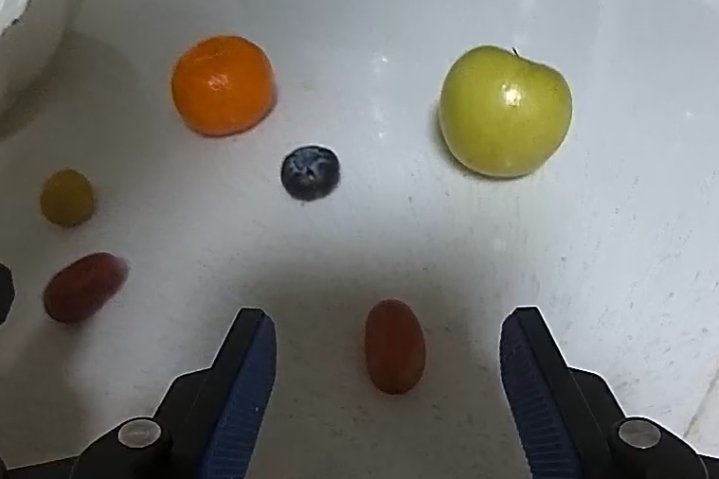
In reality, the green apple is 2 inches wide.
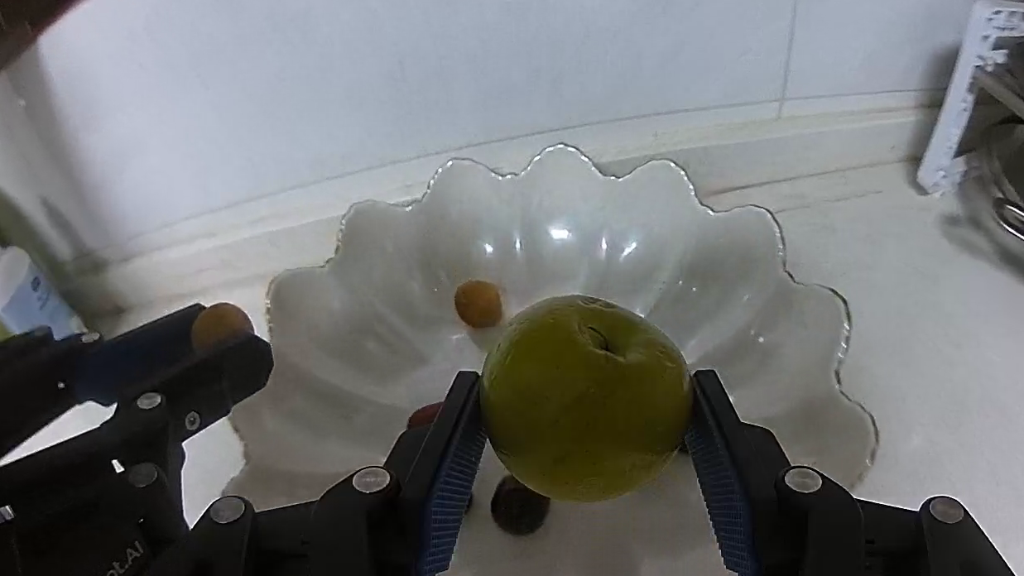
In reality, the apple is 2 inches wide.
